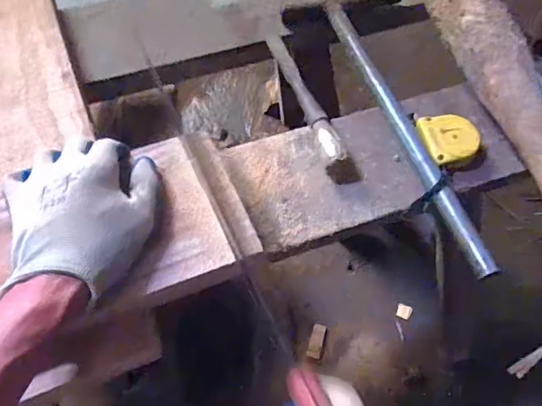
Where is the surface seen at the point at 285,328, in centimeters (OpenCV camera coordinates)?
(2.7, 23.0, 87.1)

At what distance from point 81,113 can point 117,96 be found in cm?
7.6

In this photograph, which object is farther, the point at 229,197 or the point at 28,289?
the point at 229,197

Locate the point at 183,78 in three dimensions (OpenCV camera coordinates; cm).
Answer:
(-10.8, -15.4, 59.3)

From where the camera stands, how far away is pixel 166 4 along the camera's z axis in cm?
63.4

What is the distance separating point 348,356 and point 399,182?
0.483 meters

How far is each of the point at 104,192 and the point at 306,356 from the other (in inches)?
23.77

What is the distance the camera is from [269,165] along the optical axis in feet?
1.634

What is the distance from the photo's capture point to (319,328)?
0.880 meters

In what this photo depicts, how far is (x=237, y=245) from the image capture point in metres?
0.383

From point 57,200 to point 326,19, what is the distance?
421mm

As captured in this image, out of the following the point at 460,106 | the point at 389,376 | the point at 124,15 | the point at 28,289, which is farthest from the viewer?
the point at 389,376

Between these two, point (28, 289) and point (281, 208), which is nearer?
point (28, 289)

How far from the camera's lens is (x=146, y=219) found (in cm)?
36.2

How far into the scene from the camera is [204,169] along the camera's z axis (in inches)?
16.56

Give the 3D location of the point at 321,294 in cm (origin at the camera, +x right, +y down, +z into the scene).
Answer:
(9.8, 17.7, 91.5)

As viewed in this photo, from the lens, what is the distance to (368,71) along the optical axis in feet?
1.801

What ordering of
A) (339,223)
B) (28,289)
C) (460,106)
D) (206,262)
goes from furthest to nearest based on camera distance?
(460,106), (339,223), (206,262), (28,289)

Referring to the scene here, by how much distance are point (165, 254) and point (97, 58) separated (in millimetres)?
307

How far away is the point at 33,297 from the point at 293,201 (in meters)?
0.248

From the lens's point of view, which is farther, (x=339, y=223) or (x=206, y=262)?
(x=339, y=223)

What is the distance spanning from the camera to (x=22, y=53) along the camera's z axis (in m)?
0.547

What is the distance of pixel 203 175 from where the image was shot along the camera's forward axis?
16.48 inches
